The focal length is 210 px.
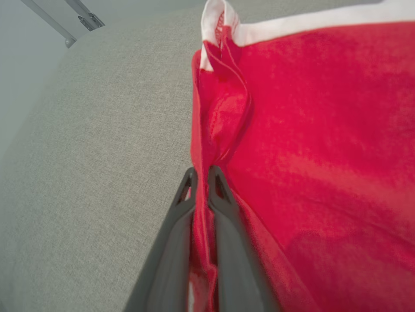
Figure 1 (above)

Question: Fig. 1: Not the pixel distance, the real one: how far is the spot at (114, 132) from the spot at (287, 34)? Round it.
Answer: Roughly 20cm

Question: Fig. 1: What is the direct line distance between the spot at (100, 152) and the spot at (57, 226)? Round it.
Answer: Roughly 10cm

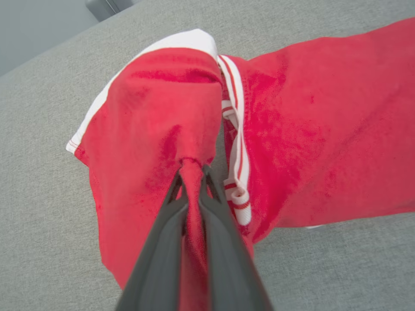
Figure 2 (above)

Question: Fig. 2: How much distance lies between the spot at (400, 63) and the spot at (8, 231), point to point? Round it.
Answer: Roughly 42cm

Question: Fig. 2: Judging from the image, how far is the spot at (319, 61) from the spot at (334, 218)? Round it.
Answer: Roughly 13cm

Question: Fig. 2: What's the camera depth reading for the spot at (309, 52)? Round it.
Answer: Roughly 19cm

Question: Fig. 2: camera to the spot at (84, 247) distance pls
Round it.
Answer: Roughly 21cm

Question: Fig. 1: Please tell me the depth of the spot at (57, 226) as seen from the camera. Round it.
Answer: Roughly 23cm

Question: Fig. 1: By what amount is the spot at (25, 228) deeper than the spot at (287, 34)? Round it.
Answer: Roughly 8cm

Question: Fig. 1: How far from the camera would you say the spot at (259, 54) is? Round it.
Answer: Roughly 18cm

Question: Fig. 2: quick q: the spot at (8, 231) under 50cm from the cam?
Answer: Yes

